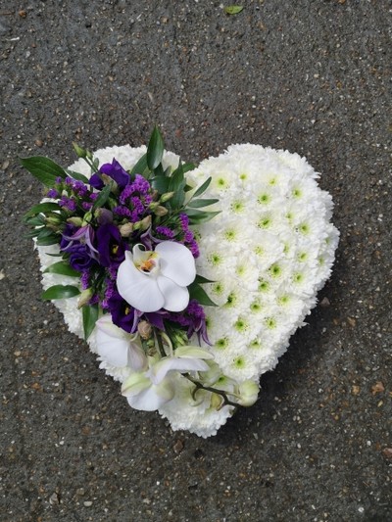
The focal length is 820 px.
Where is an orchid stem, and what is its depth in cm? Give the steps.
Location: (211, 390)
Edges: (183, 375), (237, 405)
Size in pixels = √((237 − 183)² + (405 − 375)²) = 62 px
Actual size ≈ 7.9 cm
Depth = focal length × actual size / size in pixels = 820 × 7.9 / 62 = 104.5 cm
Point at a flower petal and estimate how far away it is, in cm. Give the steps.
Location: (138, 287)
Edges: (121, 263), (156, 310)
Size in pixels = √((156 − 121)² + (310 − 263)²) = 59 px
Actual size ≈ 6.7 cm
Depth = focal length × actual size / size in pixels = 820 × 6.7 / 59 = 93.1 cm
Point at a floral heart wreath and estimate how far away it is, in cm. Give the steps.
Location: (182, 269)
Edges: (29, 211), (306, 313)
Size in pixels = √((306 − 29)² + (313 − 211)²) = 295 px
Actual size ≈ 37.1 cm
Depth = focal length × actual size / size in pixels = 820 × 37.1 / 295 = 103.1 cm
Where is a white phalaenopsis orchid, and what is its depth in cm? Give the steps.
Location: (160, 378)
Edges: (128, 401), (206, 350)
Size in pixels = √((206 − 128)² + (401 − 350)²) = 93 px
Actual size ≈ 11.0 cm
Depth = focal length × actual size / size in pixels = 820 × 11.0 / 93 = 97.0 cm
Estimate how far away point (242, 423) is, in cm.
124.7
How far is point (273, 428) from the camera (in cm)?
124.7
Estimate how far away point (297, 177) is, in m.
1.079
